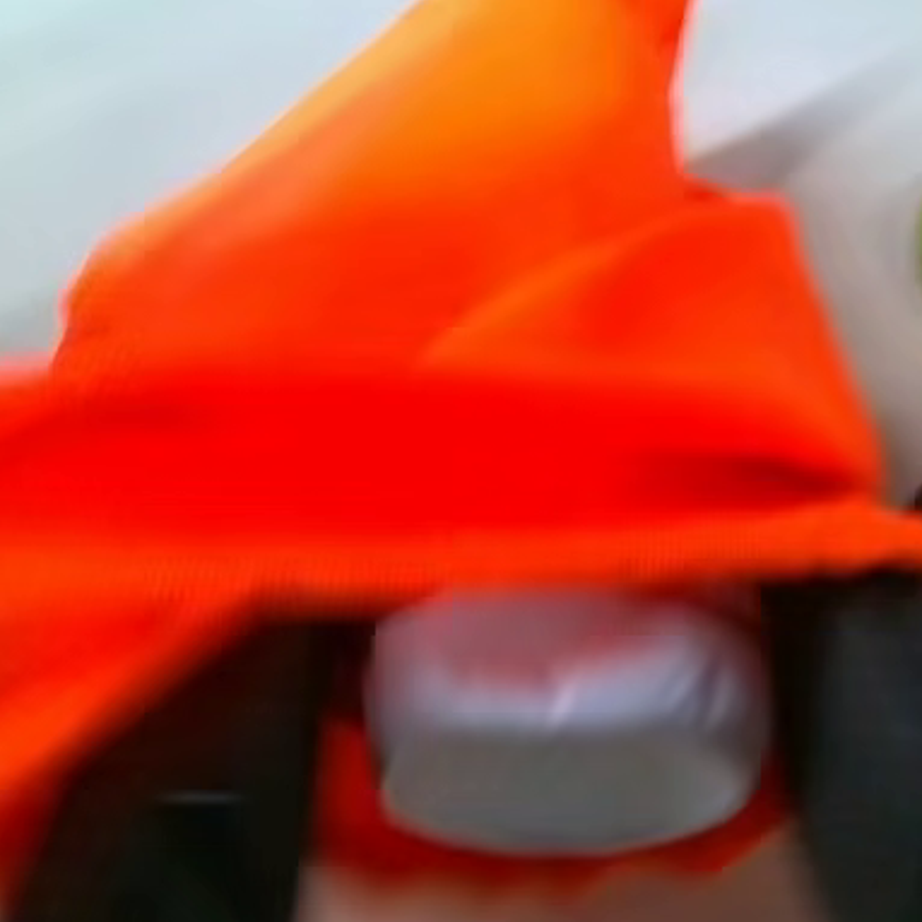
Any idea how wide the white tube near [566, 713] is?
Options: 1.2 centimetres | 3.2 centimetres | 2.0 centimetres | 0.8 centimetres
3.2 centimetres
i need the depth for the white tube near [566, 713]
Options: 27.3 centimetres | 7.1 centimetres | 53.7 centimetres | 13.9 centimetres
7.1 centimetres
